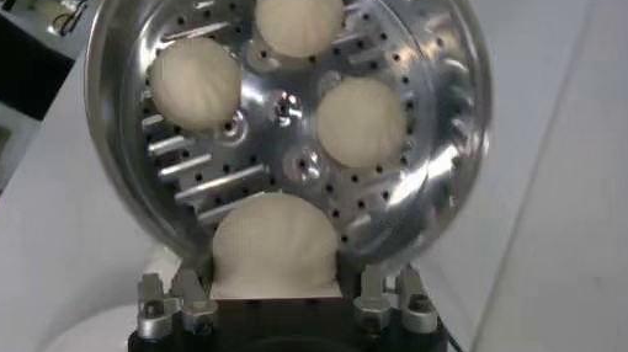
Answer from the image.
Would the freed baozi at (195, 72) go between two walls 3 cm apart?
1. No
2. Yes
1

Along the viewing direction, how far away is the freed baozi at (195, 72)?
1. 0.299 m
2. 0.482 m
1

